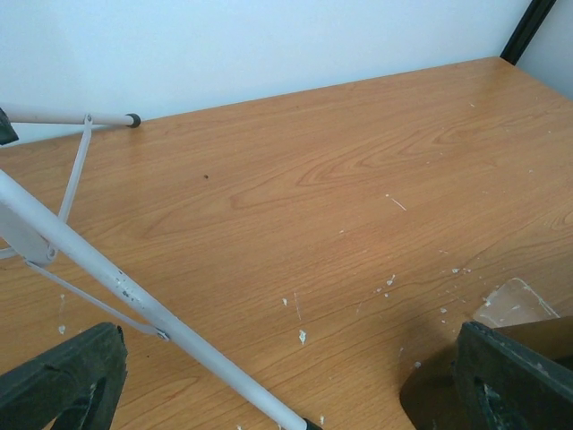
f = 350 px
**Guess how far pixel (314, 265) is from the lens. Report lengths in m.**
0.382 metres

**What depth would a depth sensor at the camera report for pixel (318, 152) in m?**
0.502 metres

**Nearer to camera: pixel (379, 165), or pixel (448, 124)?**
Pixel (379, 165)

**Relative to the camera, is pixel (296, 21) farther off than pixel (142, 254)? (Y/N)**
Y

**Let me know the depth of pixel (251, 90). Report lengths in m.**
0.568 metres

